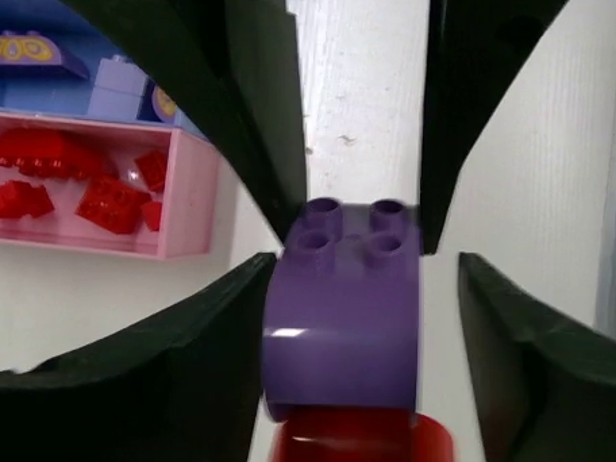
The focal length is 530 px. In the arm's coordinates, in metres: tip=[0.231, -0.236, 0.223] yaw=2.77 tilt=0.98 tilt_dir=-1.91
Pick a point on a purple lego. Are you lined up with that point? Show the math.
Purple lego: at (343, 292)
Spot straight below the gripper: (364, 263)
Gap right in the picture ≈ -0.001 m
Gap up in the picture ≈ -0.005 m
Picture right, in the arm's axes = (cos(yaw), sin(yaw)) = (cos(2.77), sin(2.77)) = (-0.932, 0.363)
Picture up, in the arm's axes = (-sin(yaw), cos(yaw)) = (-0.363, -0.932)
Move = gap right × picture right + gap up × picture up = -0.001 × (-0.932, 0.363) + (-0.005) × (-0.363, -0.932) = (0.003, 0.004) m
Target = tip + move = (0.231, -0.236) + (0.003, 0.004) = (0.234, -0.232) m
Length of the move = √(0.003² + 0.004²) = 0.005 m
Lined up (within 0.02 m)? 0.005 < 0.02, so yes
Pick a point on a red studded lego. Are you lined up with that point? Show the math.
Red studded lego: at (12, 199)
Spot straight below the gripper: (364, 263)
Gap right in the picture ≈ -0.236 m
Gap up in the picture ≈ 0.038 m
Picture right, in the arm's axes = (cos(yaw), sin(yaw)) = (cos(2.77), sin(2.77)) = (-0.932, 0.363)
Picture up, in the arm's axes = (-sin(yaw), cos(yaw)) = (-0.363, -0.932)
Move = gap right × picture right + gap up × picture up = -0.236 × (-0.932, 0.363) + 0.038 × (-0.363, -0.932) = (0.206, -0.121) m
Target = tip + move = (0.231, -0.236) + (0.206, -0.121) = (0.437, -0.357) m
Length of the move = √(0.206² + (-0.121)²) = 0.239 m
Lined up (within 0.02 m)? 0.239 ≥ 0.02, so no
